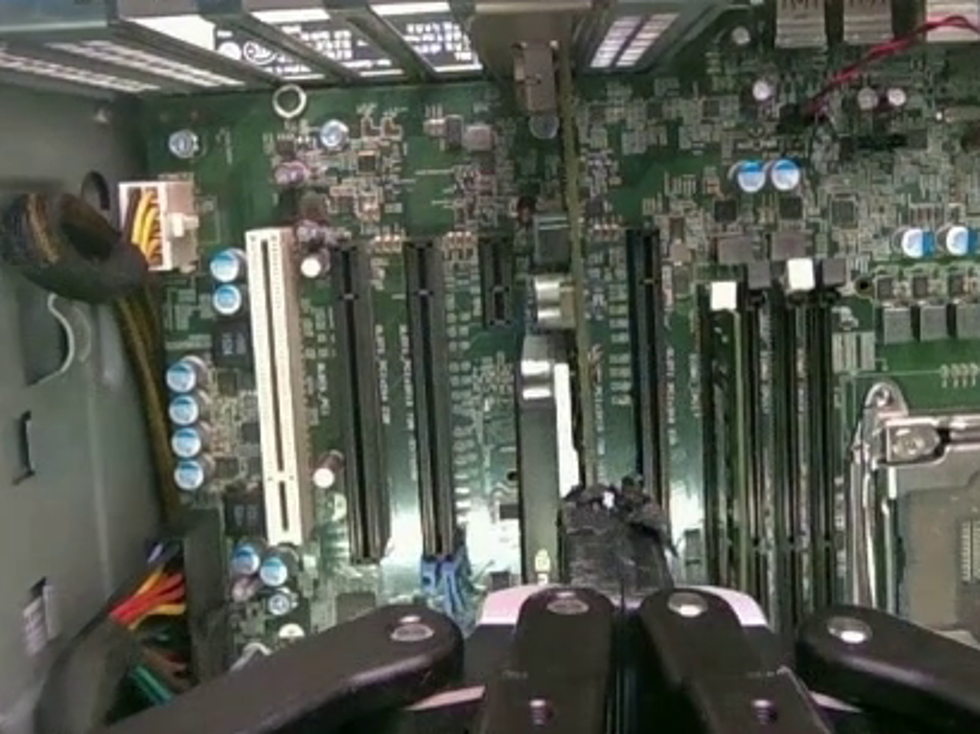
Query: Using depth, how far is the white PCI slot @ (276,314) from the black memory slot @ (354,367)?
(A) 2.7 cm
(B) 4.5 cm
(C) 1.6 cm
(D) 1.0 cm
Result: A
